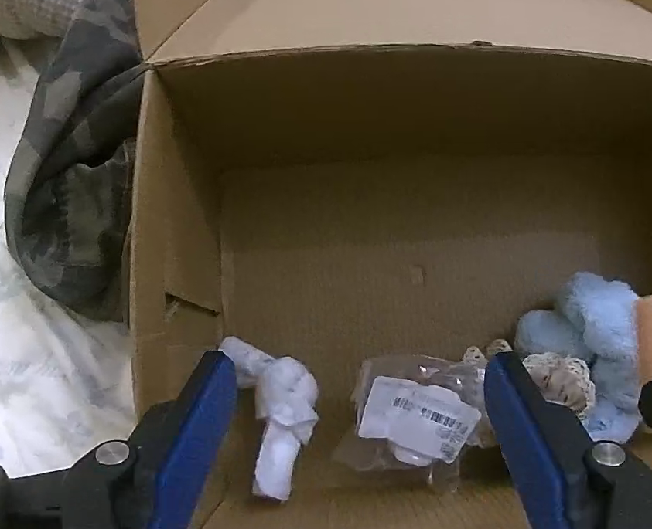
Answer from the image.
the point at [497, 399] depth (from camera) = 106 mm
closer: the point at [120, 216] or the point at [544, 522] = the point at [544, 522]
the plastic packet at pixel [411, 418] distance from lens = 203 mm
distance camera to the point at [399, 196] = 253 mm
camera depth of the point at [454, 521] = 168 mm
